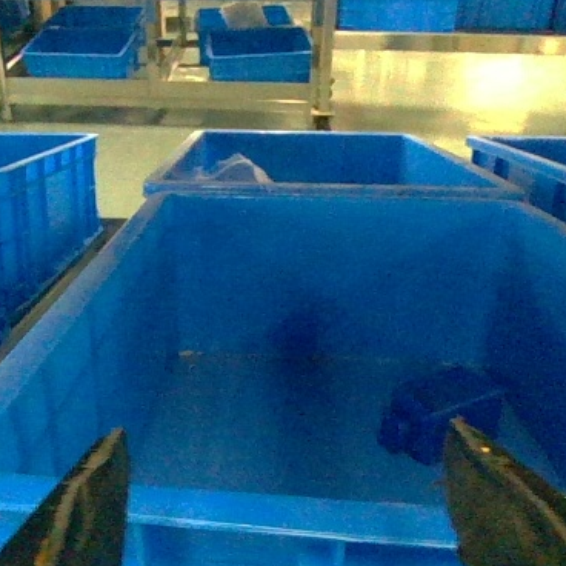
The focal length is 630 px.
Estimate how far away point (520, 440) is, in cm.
46.5
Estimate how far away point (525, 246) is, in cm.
49.7
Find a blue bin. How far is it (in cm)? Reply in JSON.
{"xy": [376, 163], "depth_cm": 97.9}
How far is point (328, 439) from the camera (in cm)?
48.1
